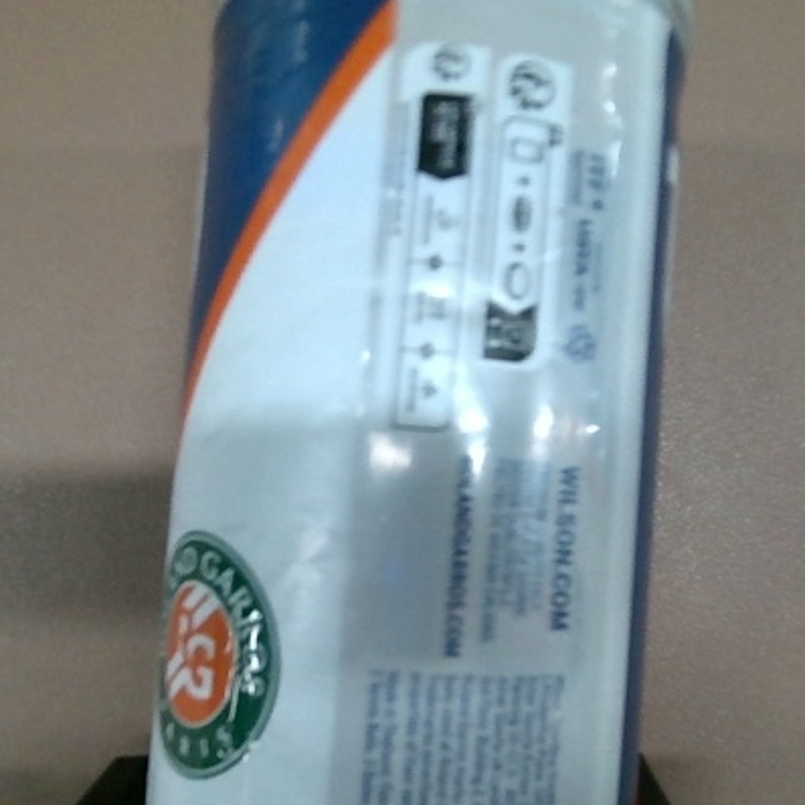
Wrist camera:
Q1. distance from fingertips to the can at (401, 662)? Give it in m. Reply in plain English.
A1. Straight-line range from the fingertips to the can at (401, 662): 0.079 m.

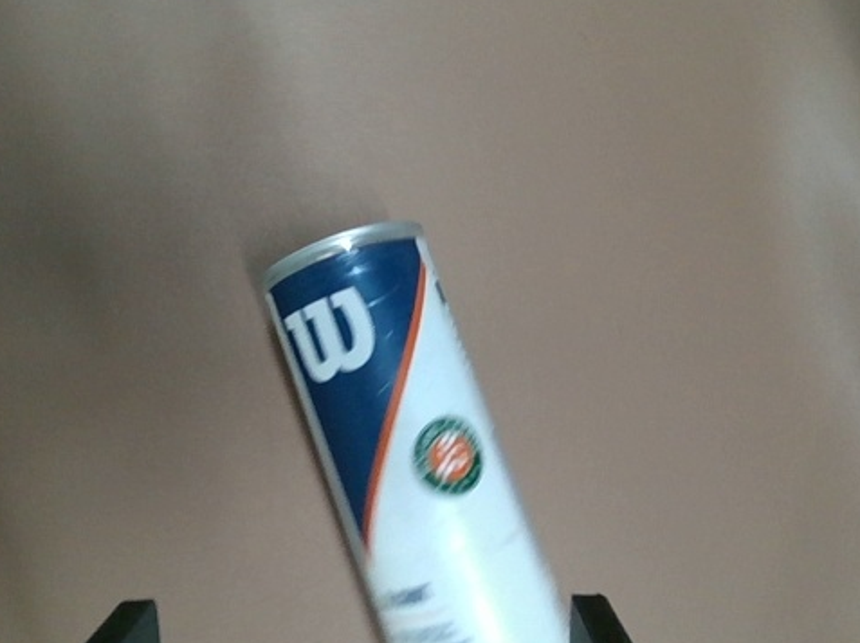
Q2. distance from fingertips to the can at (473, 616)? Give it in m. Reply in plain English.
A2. Straight-line range from the fingertips to the can at (473, 616): 0.113 m.

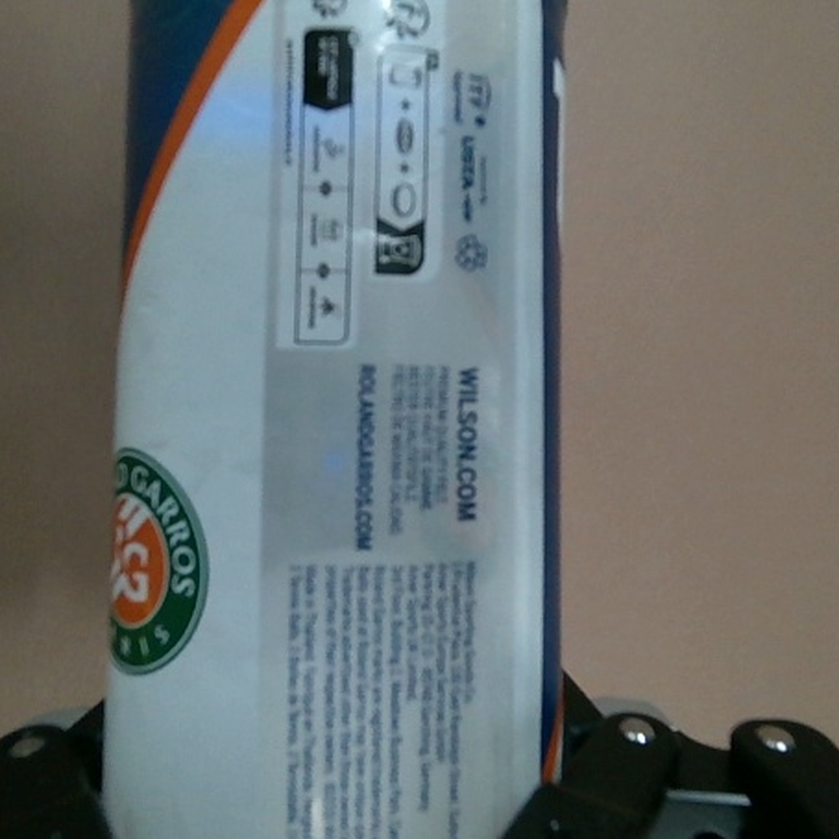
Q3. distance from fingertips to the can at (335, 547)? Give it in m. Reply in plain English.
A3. Straight-line range from the fingertips to the can at (335, 547): 0.087 m.

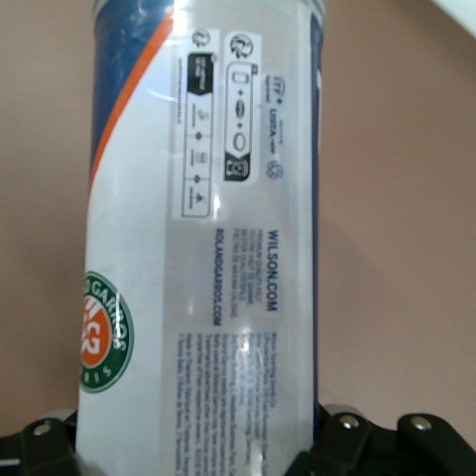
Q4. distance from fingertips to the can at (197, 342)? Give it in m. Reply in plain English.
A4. Straight-line range from the fingertips to the can at (197, 342): 0.081 m.

